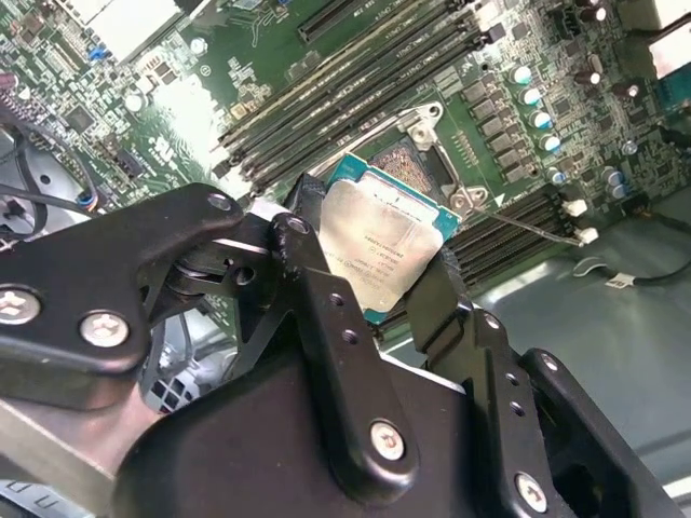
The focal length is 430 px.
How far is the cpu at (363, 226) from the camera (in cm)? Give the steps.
Real size ≈ 4.4 cm
Edge pixels: (325, 196), (422, 274)
Size in the image = √((422 - 325)² + (274 - 196)²) = 124 px
Distance = focal length × real size / size in the image = 430 × 4.4 / 124 = 15.3 cm
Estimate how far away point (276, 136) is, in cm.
23.1
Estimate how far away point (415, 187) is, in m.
0.24
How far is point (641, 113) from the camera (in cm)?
22.7
